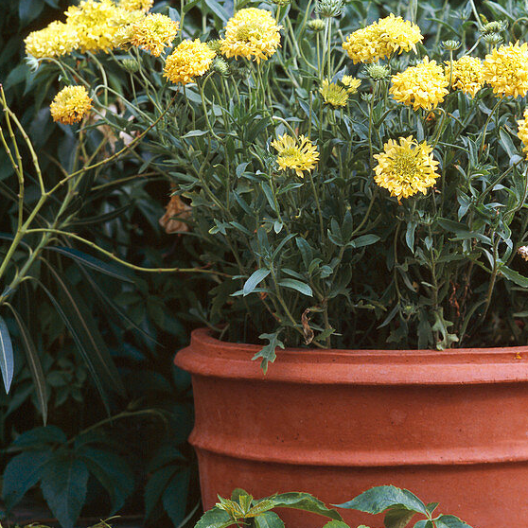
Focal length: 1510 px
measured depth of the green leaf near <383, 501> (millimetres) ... 1128
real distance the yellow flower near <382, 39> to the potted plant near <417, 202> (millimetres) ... 131
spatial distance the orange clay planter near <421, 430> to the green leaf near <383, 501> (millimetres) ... 81
